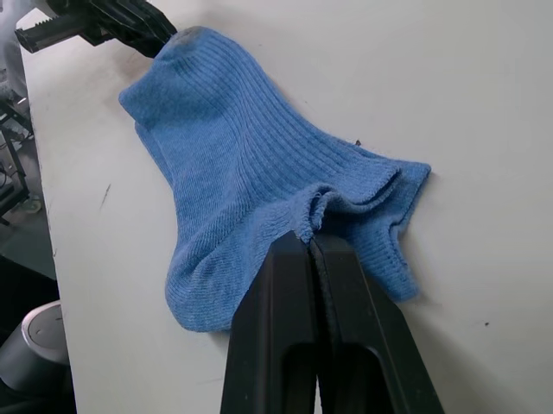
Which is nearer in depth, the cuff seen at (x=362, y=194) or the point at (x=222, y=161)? The cuff seen at (x=362, y=194).
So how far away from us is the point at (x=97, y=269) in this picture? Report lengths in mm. 177 mm.
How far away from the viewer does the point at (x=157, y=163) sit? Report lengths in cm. 20.0 cm.
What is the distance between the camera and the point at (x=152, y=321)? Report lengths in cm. 14.5 cm.
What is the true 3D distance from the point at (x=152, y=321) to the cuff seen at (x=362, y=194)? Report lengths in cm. 10.3 cm.
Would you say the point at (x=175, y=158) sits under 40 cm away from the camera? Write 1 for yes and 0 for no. 1
